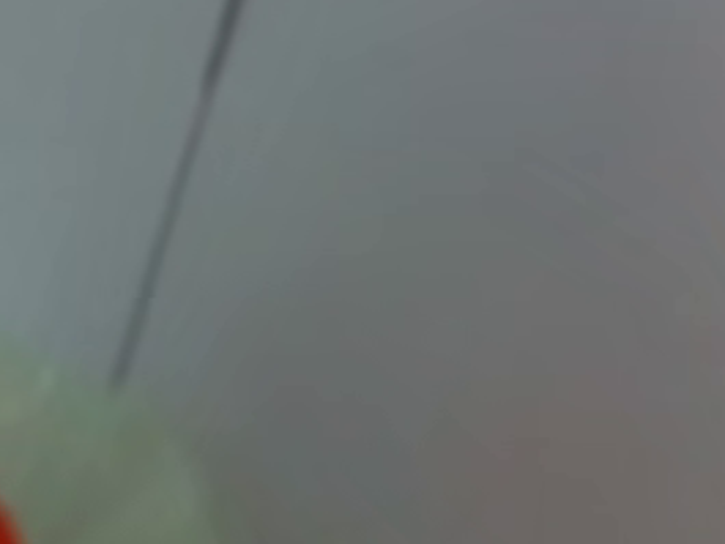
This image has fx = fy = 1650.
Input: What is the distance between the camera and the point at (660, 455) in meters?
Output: 0.501 m
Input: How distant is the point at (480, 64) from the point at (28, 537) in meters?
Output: 0.234 m
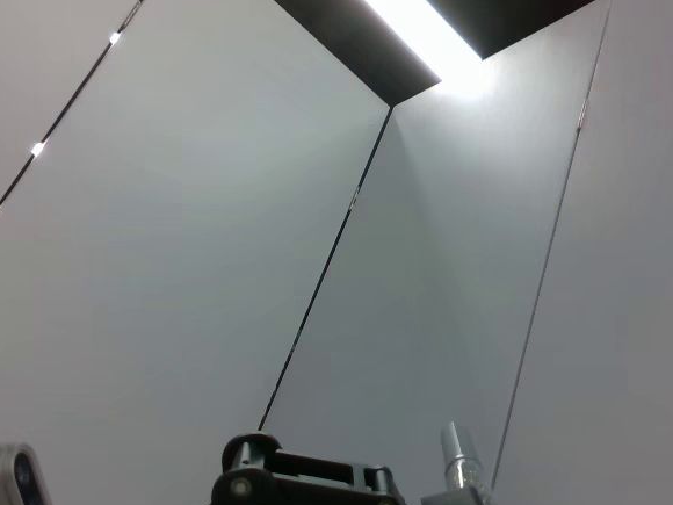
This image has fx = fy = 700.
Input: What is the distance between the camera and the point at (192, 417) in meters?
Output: 0.870 m
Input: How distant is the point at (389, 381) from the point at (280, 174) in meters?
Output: 0.407 m
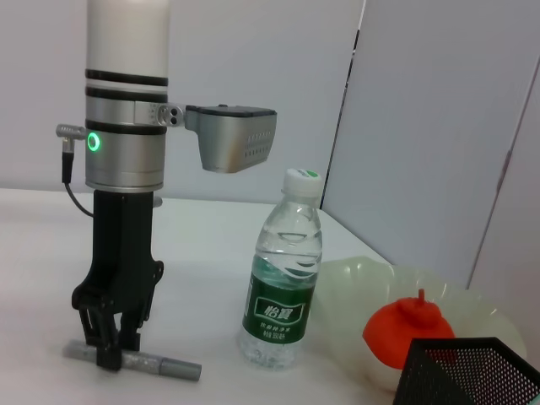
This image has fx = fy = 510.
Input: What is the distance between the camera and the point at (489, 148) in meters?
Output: 0.606 m
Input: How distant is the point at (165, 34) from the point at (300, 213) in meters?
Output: 0.179 m
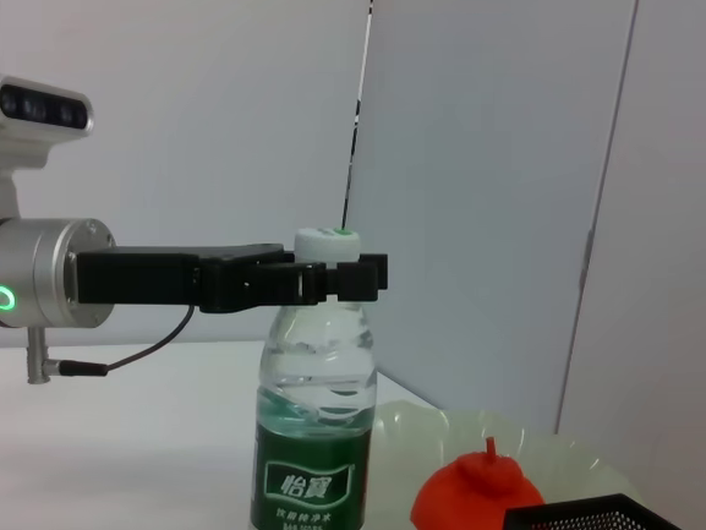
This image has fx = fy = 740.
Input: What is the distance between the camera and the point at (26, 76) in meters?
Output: 0.740 m
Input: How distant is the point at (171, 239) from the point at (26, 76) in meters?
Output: 0.219 m
